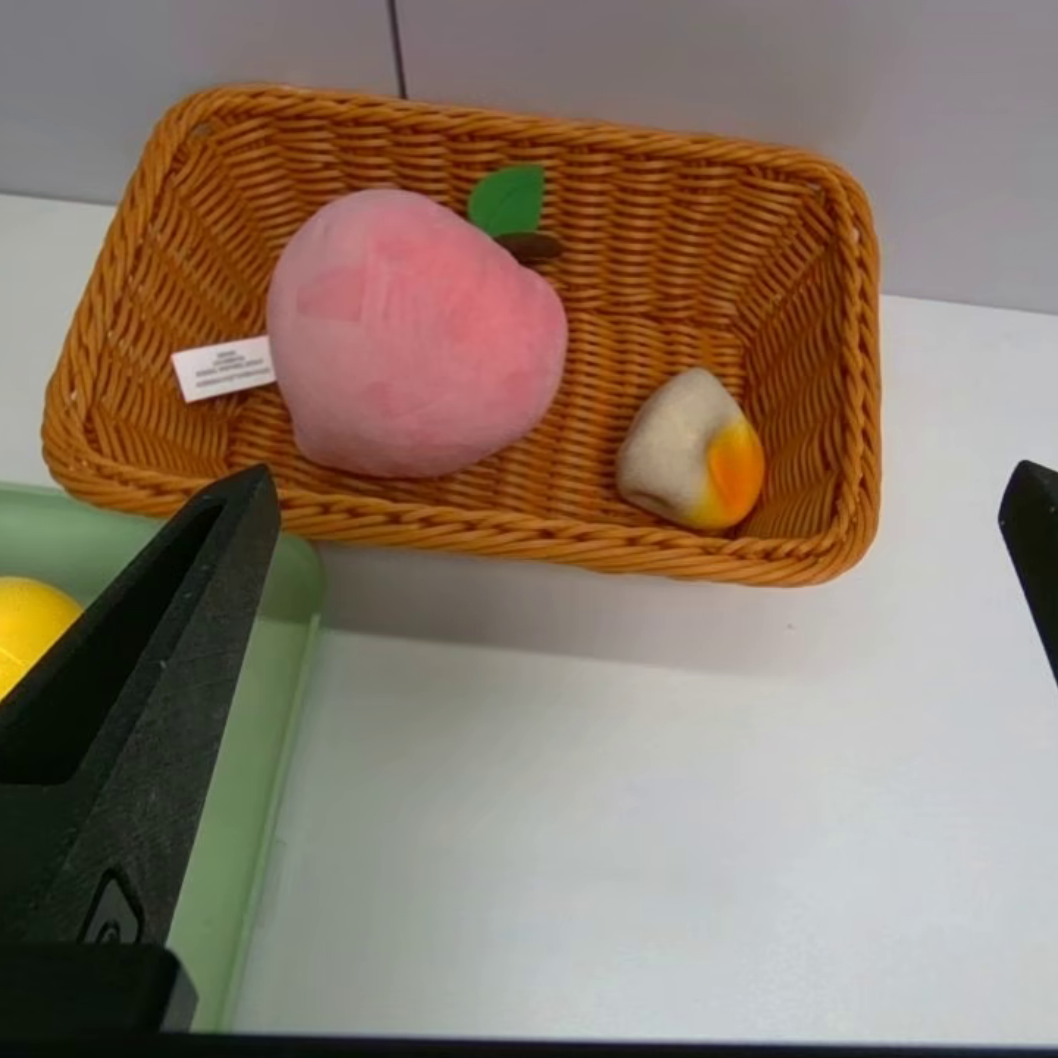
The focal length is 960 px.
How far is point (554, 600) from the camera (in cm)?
41.1
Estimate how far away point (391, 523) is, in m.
0.323
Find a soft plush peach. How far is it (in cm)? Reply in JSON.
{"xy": [412, 321], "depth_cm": 34.6}
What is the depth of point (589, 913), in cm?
35.7
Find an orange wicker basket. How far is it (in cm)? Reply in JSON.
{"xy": [713, 274], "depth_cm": 43.6}
